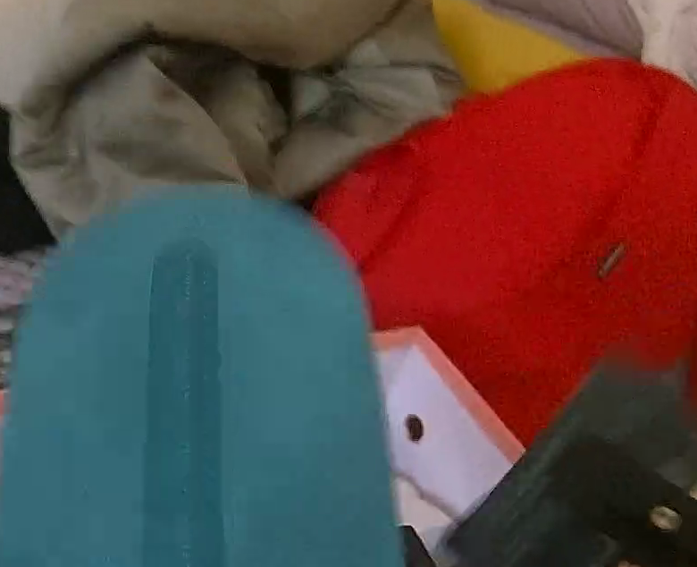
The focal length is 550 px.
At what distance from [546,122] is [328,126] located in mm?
205

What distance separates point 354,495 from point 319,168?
44.6 centimetres

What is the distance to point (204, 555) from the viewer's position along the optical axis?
74mm

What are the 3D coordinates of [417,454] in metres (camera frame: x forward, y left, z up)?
(0.397, -0.052, -0.117)

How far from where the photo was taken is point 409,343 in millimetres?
399

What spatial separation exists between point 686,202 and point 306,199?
0.362 metres

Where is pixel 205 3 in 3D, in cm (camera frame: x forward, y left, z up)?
(38.6, 9.3, 20.9)

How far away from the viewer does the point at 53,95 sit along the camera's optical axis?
1.148 feet

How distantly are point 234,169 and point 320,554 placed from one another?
1.138ft

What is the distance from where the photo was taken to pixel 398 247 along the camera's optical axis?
1.636ft

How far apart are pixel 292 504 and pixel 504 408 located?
0.436 meters

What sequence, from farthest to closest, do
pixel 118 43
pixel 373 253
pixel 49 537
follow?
pixel 373 253 → pixel 118 43 → pixel 49 537

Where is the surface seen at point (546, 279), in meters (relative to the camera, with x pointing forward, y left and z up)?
(0.482, -0.171, 0.007)

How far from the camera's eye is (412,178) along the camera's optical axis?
507mm

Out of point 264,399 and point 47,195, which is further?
point 47,195

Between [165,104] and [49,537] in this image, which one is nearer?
[49,537]

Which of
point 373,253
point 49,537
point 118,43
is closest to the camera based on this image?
point 49,537

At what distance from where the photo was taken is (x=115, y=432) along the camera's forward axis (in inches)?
3.19

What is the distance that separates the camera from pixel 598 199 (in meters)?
0.493

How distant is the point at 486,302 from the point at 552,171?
0.137m

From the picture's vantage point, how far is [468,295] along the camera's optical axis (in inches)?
18.90

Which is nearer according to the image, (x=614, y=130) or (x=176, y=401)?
(x=176, y=401)

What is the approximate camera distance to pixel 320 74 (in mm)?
535
